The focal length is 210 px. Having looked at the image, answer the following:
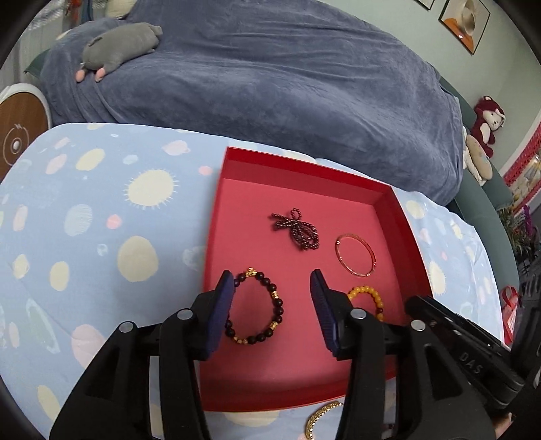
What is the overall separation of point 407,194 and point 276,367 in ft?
1.351

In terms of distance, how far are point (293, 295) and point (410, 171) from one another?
89.9 centimetres

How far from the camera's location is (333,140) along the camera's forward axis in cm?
70.0

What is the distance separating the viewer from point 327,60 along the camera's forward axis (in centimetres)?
76.8

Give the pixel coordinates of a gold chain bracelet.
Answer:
(314, 417)

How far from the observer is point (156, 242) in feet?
0.608

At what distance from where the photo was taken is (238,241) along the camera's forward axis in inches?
8.26

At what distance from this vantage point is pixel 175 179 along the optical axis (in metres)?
0.237

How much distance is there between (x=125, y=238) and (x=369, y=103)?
1083 millimetres

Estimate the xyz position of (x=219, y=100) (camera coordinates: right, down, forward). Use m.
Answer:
(-0.168, -0.395, 0.591)

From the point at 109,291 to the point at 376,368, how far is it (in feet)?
0.682

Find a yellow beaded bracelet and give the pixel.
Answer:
(368, 290)

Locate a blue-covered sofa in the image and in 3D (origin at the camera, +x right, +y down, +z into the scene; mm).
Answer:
(271, 68), at (0, -655, 726)

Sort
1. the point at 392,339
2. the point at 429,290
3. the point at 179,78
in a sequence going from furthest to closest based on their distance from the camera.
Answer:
the point at 179,78, the point at 429,290, the point at 392,339

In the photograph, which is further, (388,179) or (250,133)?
(388,179)

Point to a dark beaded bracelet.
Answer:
(271, 298)

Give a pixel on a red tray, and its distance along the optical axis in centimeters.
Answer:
(233,210), 23.0 centimeters

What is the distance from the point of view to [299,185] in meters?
0.268

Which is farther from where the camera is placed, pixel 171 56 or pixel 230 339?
pixel 171 56

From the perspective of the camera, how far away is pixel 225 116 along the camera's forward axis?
62.6 centimetres

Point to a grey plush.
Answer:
(118, 44)

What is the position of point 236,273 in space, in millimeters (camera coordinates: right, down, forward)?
(-32, 50, 190)

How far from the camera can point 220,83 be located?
0.578 m
